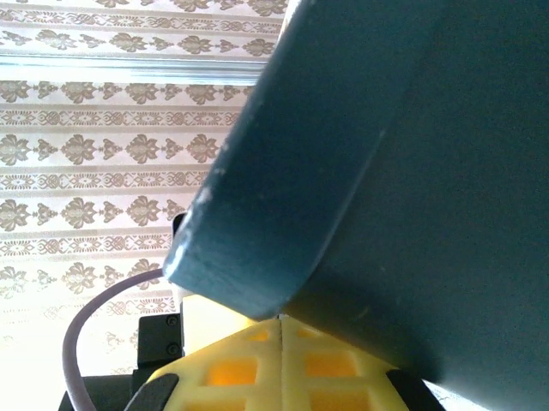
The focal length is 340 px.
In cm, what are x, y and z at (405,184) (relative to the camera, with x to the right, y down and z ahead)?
(2.3, -0.4, 6.1)

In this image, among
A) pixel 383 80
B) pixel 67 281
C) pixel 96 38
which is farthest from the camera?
pixel 67 281

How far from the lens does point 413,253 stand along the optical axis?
62 millimetres

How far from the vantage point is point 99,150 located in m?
0.750

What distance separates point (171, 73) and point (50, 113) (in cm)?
28.3

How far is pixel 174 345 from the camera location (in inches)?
6.63

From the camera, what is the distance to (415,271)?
63 millimetres

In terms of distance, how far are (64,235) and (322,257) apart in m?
0.814

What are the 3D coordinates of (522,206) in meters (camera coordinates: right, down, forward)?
(0.046, 0.000, 0.062)

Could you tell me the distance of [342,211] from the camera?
0.062 metres

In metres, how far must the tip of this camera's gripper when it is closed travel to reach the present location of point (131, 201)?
0.738

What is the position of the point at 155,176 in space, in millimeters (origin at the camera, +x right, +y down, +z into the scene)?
(-278, -65, 765)

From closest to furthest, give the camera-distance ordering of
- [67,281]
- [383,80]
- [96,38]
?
1. [383,80]
2. [96,38]
3. [67,281]

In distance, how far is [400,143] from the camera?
6.0cm

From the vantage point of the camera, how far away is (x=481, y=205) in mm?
61

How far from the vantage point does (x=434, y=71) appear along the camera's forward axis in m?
0.059

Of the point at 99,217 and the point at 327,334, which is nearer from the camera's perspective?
the point at 327,334

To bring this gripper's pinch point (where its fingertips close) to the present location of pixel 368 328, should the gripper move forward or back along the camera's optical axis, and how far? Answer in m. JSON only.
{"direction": "back", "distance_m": 0.025}

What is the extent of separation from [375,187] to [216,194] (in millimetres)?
29

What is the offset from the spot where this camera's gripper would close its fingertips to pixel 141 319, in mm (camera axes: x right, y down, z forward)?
(-71, 24, 80)

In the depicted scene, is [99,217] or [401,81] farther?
[99,217]

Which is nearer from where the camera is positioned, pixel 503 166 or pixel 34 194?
pixel 503 166

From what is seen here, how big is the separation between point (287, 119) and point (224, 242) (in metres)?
0.025

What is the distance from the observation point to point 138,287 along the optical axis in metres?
0.739

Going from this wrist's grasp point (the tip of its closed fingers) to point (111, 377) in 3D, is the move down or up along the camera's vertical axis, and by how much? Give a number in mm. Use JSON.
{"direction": "down", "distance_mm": 79}

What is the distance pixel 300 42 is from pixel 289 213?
0.099 ft

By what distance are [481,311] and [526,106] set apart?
3.9 cm
